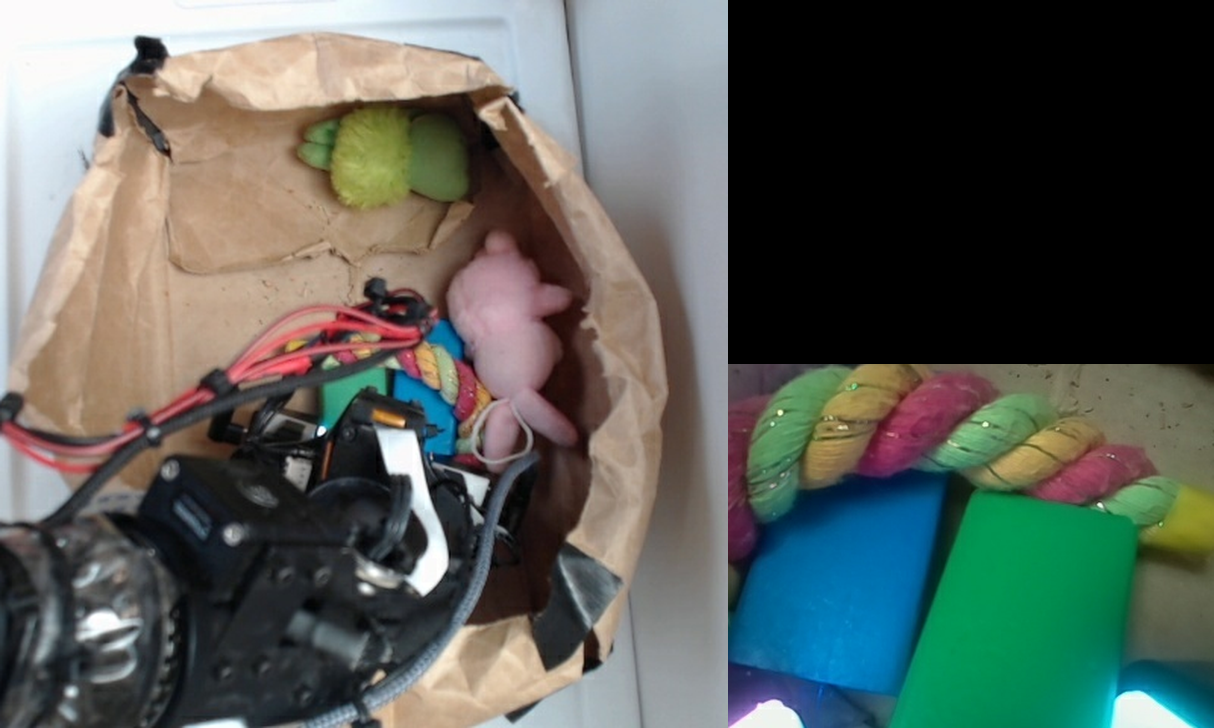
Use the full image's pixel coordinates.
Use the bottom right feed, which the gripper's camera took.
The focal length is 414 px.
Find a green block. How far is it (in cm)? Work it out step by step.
Pixel: (1015, 676)
Endpoints: (910, 667), (1111, 707)
Size in pixels = √((1111 − 910)² + (707 − 667)²) = 205 px
True size ≈ 3.4 cm
Distance = focal length × true size ÷ size in pixels = 414 × 3.4 ÷ 205 = 6.9 cm
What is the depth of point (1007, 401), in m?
0.076
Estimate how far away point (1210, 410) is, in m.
0.103
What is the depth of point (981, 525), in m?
0.078
